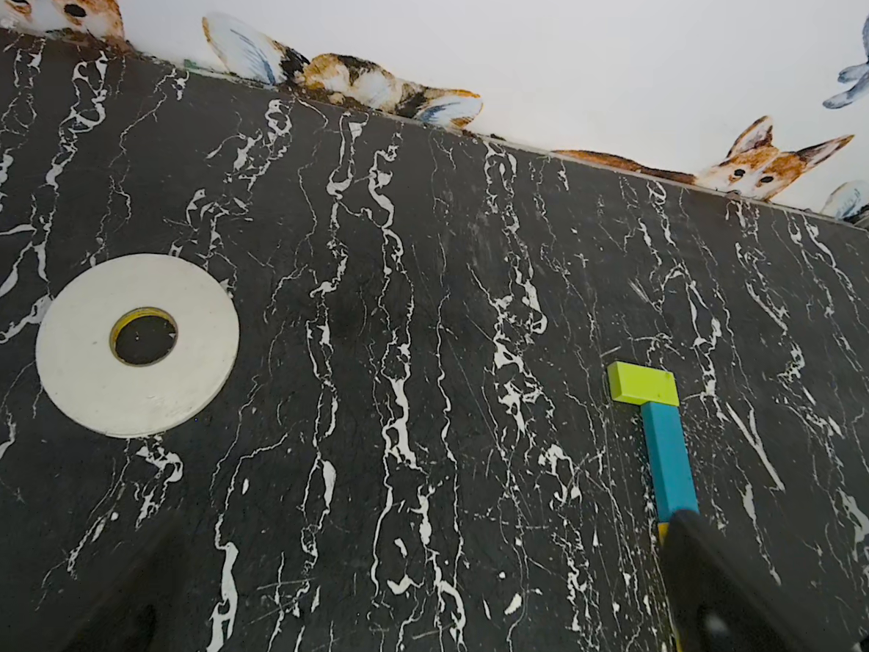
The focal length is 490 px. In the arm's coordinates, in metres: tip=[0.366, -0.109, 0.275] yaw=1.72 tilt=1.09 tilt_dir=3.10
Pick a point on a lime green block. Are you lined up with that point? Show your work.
Lime green block: at (635, 384)
Spot straight below the gripper: (287, 588)
Gap right in the image ≈ 0.273 m
Gap up in the image ≈ 0.141 m
Image right, in the arm's axes = (cos(yaw), sin(yaw)) = (cos(1.72), sin(1.72)) = (-0.149, 0.989)
Image up, in the arm's axes = (-sin(yaw), cos(yaw)) = (-0.989, -0.149)
Move = gap right × image right + gap up × image up = 0.273 × (-0.149, 0.989) + 0.141 × (-0.989, -0.149) = (-0.180, 0.249) m
Goal = tip + move = (0.366, -0.109) + (-0.180, 0.249) = (0.186, 0.140) m
Length of the move = √((-0.180)² + 0.249²) = 0.307 m
Lined up (within 0.02 m)? 0.307 ≥ 0.02, so no
